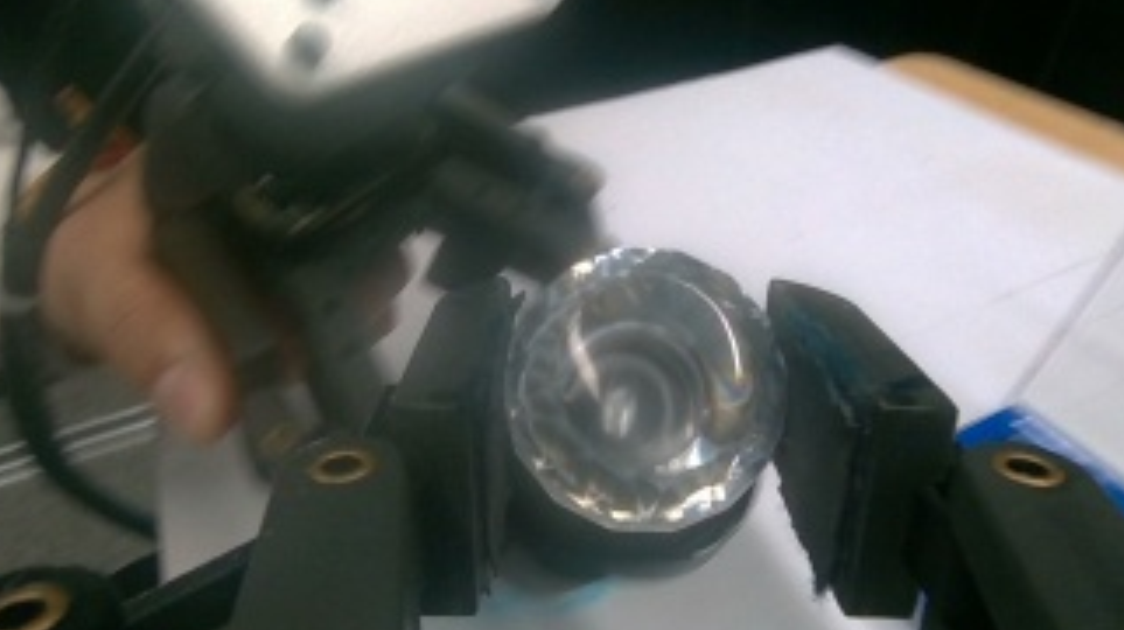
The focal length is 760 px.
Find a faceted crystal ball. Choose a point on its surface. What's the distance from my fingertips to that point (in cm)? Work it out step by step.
Where the fingertips would meet: pixel (636, 365), depth ≈ 11.2 cm
Faceted crystal ball: pixel (646, 365), depth ≈ 8.7 cm
Ahead = object depth − fingertip depth = 8.7 − 11.2 = -2.5 cm
Right of the fingertips ≈ -0.1 cm
Down from the fingertips ≈ -0.1 cm
Distance = √(ahead² + right² + down²) = √((-2.5)² + (-0.1)² + (-0.1)²) = 2.5 cm
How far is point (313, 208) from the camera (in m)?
0.154
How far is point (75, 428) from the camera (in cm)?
119.0
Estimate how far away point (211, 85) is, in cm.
14.0
